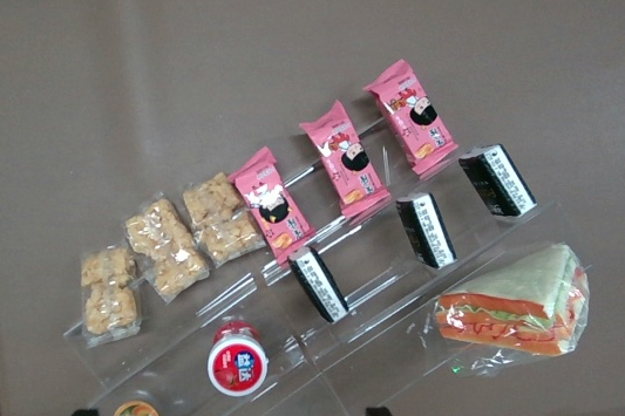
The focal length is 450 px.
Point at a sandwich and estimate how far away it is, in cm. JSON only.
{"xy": [527, 306], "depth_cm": 35.1}
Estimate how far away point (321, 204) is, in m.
0.576
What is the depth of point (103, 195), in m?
0.565
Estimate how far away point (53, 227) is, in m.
0.565
